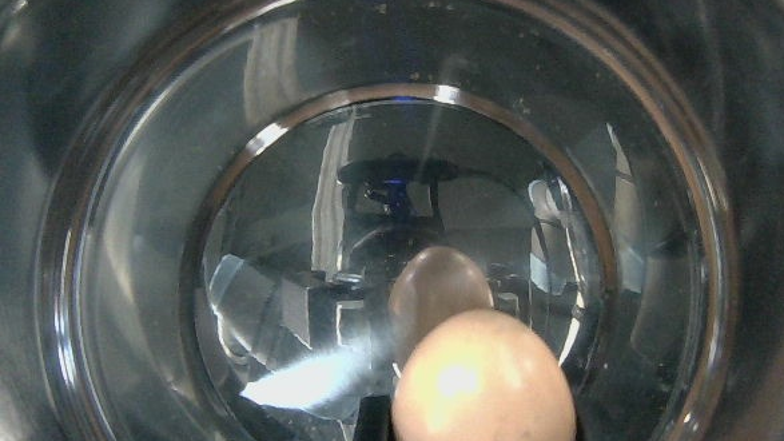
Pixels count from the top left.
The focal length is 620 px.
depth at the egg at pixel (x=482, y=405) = 130 mm
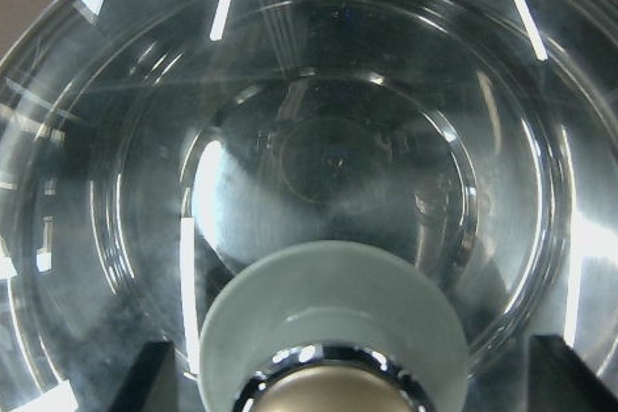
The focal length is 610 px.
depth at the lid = 234 mm
